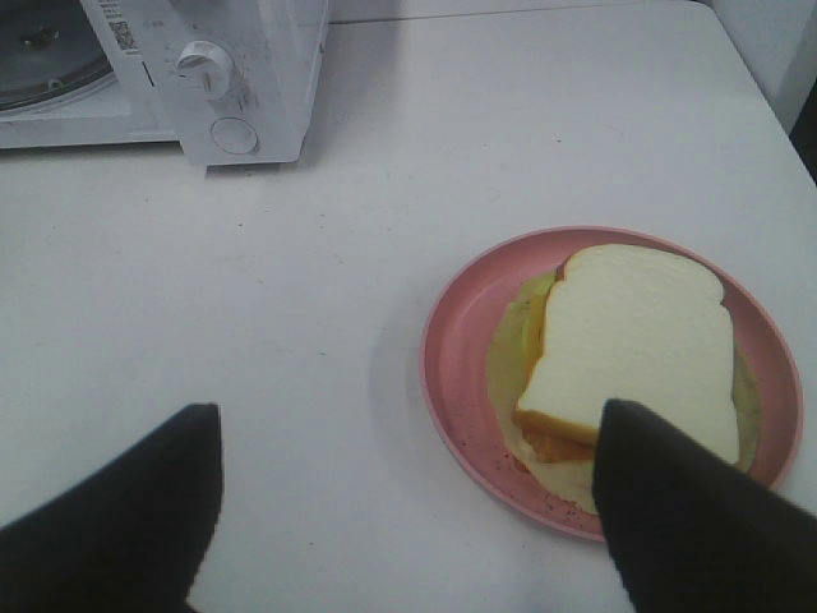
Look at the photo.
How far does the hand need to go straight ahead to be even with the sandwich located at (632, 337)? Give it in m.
It's 0.214m.
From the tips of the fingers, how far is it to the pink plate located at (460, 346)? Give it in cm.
The fingertips are 29.1cm from the pink plate located at (460, 346).
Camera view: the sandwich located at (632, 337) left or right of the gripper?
Right for the sandwich located at (632, 337).
